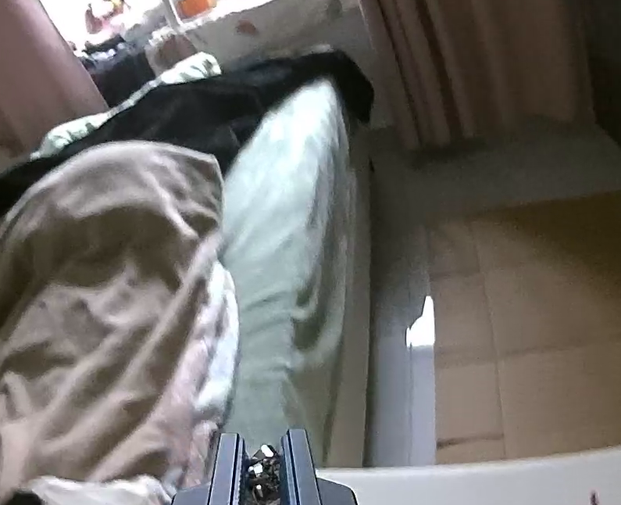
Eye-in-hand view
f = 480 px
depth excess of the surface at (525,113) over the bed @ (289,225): 76 cm
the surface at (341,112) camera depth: 109 cm
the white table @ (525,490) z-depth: 27 cm
